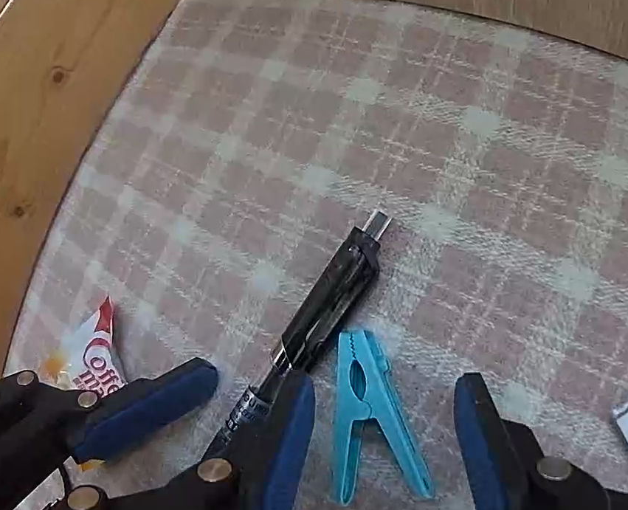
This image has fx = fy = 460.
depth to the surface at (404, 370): 0.131 m.
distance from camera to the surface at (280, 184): 0.167 m.
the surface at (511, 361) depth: 0.118 m.
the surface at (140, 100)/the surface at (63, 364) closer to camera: The surface at (63, 364).
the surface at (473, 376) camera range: 0.104 m.
